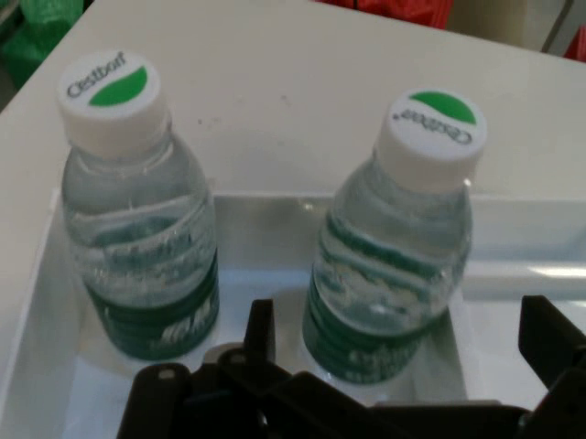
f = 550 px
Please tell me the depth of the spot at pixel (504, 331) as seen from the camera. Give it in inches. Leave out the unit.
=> 10.0
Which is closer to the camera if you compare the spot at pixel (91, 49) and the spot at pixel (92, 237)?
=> spot at pixel (92, 237)
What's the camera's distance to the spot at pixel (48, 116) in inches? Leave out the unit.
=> 16.7
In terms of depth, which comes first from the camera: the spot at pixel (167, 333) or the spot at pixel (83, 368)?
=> spot at pixel (167, 333)
